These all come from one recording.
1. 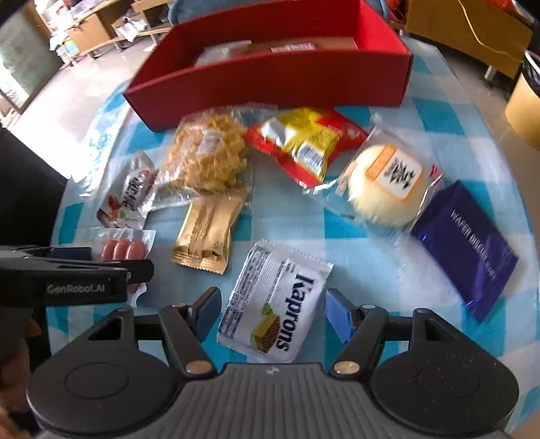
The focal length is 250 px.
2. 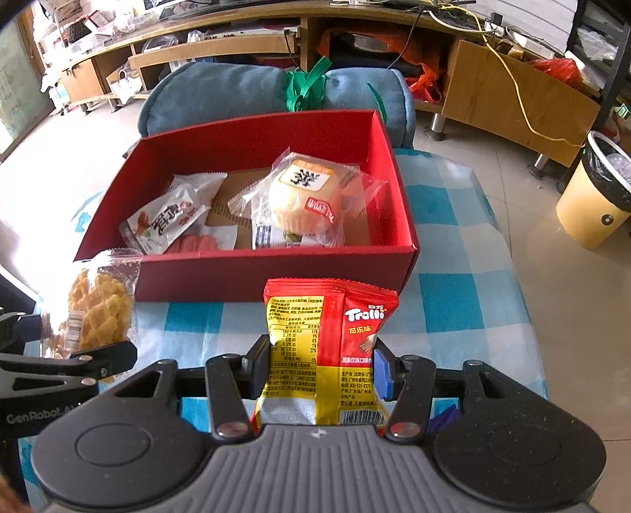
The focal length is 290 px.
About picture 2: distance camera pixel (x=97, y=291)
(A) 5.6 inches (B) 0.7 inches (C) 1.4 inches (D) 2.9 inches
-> (A)
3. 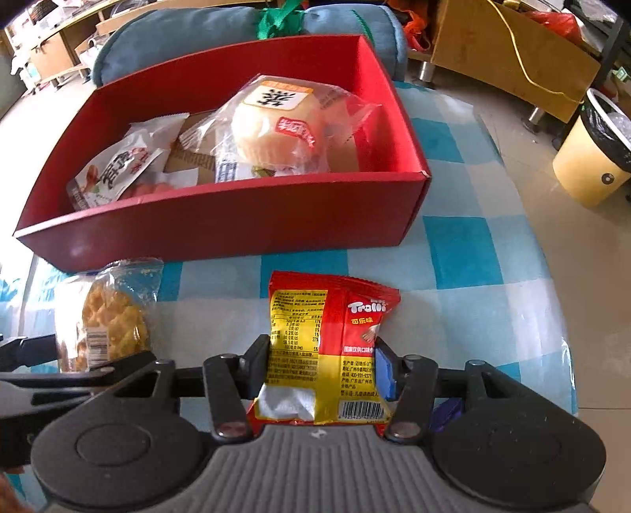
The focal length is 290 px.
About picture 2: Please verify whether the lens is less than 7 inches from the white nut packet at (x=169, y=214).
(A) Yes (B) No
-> (B)
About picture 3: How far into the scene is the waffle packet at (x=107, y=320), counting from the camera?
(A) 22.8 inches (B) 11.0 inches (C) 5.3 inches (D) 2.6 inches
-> (C)
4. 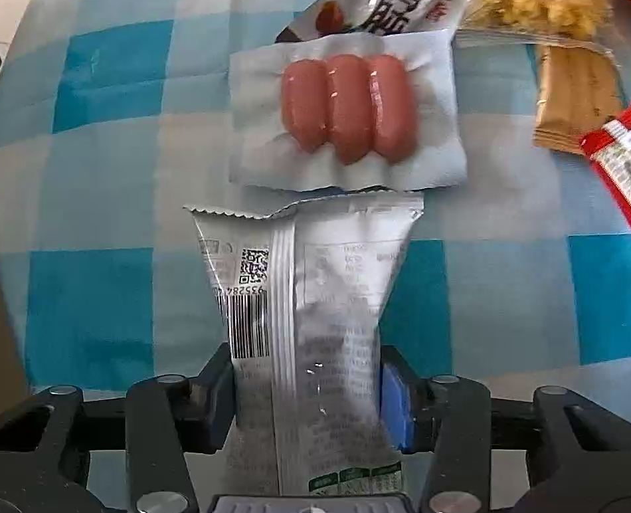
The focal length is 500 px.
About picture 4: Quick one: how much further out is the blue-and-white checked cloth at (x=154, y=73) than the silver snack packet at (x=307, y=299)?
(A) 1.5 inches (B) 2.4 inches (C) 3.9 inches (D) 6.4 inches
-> (B)
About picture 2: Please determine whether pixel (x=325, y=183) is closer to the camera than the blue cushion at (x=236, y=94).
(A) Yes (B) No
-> (A)
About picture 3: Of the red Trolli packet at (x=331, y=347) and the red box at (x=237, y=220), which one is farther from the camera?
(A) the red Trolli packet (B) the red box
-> (B)
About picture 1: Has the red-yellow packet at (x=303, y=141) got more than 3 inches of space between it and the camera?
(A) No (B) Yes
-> (B)
